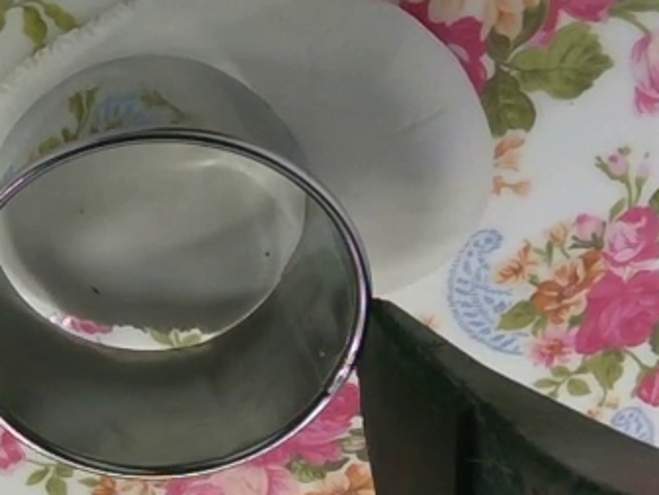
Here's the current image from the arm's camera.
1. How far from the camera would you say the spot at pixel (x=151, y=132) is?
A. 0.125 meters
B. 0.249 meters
A
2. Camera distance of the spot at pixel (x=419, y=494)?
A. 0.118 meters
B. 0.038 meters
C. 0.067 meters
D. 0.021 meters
A
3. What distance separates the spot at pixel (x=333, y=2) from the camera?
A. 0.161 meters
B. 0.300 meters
A
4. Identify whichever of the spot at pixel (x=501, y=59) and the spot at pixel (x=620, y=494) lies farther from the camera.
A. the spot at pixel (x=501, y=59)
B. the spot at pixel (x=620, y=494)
A
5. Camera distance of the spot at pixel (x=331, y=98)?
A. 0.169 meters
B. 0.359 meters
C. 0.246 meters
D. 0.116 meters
A
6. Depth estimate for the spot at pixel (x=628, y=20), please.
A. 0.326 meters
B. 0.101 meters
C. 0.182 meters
C
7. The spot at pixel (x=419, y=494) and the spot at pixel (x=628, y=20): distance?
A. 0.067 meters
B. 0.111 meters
B
